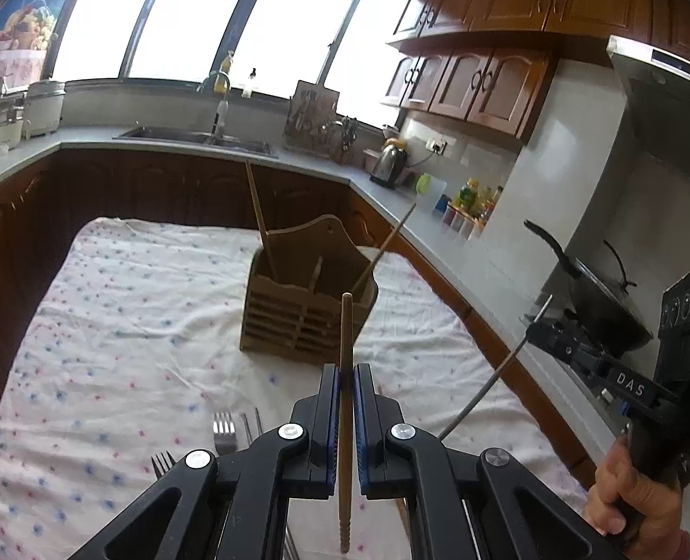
depth reading for the spot at pixel (542, 106) (millimetres) = 797
pixel of the wooden utensil holder = (308, 304)
wok in view = yes
the spot at pixel (260, 504) camera depth (millimetres) = 46
measured depth of the white dotted cloth @ (122, 333) (millimetres) = 314
